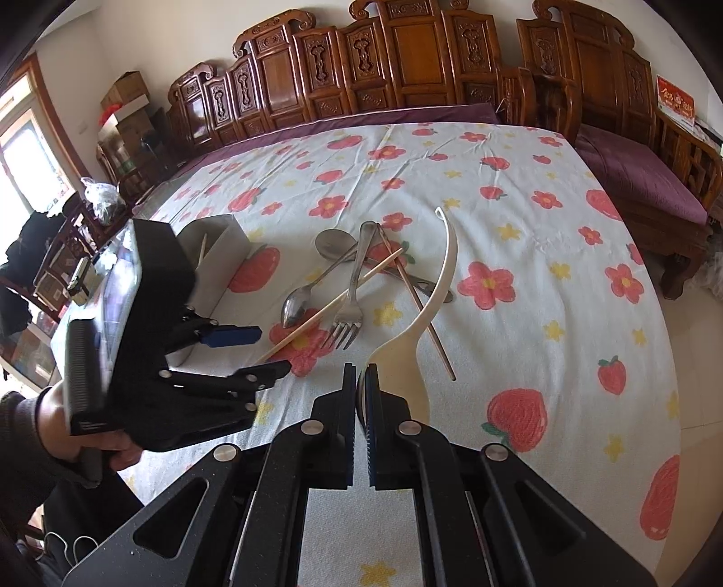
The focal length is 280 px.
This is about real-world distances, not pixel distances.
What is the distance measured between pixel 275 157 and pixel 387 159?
30.7 cm

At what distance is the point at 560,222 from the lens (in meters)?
0.26

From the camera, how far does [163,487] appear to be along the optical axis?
179 millimetres

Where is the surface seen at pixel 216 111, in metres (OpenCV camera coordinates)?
(-0.880, -1.191, 1.235)

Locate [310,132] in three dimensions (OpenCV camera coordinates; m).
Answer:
(-0.209, -0.723, 0.998)

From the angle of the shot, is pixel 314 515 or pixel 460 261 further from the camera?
pixel 460 261

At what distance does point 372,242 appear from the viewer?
0.31 m

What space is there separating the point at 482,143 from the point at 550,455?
1.636 ft

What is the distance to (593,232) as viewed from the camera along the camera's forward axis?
0.793 ft

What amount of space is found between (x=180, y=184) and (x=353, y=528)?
3.412 feet

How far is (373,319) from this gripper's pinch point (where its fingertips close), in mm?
120

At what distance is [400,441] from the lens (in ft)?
0.25

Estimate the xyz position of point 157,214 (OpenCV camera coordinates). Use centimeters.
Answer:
(-60.0, -26.9, 63.5)

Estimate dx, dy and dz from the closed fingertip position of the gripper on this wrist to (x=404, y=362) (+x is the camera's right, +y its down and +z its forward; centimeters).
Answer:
(2.2, -0.7, 1.0)

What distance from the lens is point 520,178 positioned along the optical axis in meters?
0.33

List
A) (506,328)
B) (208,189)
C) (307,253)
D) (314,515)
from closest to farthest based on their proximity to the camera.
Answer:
1. (314,515)
2. (506,328)
3. (307,253)
4. (208,189)

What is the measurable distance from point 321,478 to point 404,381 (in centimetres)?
7.7

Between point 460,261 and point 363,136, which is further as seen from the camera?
point 363,136

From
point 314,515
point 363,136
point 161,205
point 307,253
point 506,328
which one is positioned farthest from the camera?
point 161,205

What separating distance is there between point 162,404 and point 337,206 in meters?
0.33

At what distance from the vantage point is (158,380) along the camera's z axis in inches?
4.39

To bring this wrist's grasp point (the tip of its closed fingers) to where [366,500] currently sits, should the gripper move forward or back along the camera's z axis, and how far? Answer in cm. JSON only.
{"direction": "forward", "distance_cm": 2.9}

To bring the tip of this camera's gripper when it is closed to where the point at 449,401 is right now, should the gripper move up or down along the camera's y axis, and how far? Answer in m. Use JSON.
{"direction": "down", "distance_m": 0.034}

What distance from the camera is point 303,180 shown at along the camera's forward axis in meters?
0.45

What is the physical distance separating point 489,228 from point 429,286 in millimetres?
111

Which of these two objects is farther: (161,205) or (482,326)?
(161,205)

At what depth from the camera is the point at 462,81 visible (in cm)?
81.8
